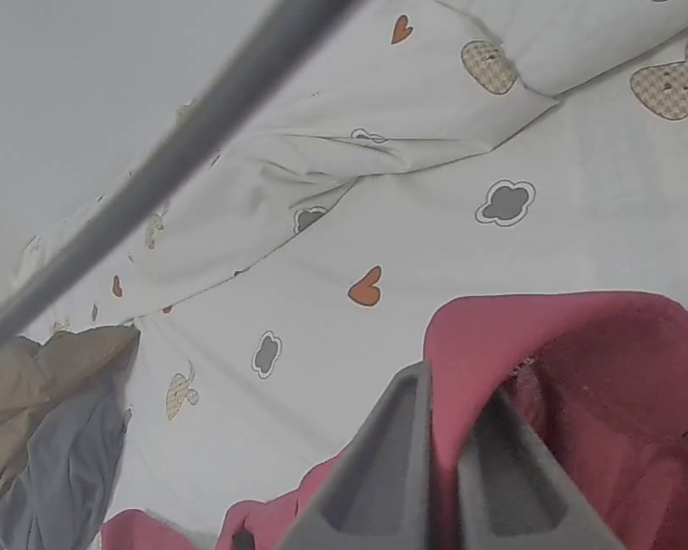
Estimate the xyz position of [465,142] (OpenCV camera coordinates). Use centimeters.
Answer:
(9.7, -10.5, 34.0)

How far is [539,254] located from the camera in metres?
0.276

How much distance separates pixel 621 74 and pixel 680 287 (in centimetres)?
17.6

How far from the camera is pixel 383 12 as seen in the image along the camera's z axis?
0.514 meters

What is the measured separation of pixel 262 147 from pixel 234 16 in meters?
0.544

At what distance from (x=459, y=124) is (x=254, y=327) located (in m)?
0.310

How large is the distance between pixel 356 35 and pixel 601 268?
0.444 m

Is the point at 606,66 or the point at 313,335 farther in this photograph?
the point at 313,335

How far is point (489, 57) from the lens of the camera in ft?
0.958

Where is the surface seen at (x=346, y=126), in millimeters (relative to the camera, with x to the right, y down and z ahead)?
(0, -140, 412)

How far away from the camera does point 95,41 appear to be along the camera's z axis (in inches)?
34.36

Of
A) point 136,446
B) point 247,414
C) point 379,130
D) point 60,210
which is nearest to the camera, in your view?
point 379,130

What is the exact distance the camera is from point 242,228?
21.64 inches

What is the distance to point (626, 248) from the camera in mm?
232

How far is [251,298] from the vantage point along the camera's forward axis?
1.741ft

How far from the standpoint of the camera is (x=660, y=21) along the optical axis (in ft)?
0.712

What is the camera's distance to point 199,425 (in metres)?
0.502

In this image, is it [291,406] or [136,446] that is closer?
[291,406]

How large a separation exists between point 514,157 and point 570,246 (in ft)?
0.316

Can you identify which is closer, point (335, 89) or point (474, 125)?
point (474, 125)

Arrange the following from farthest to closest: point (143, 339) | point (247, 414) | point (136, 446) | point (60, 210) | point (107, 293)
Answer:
point (60, 210) > point (107, 293) > point (143, 339) > point (136, 446) > point (247, 414)

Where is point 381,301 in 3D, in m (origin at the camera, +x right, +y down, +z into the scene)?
(0.030, 0.022, 0.371)

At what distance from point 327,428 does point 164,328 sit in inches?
16.33
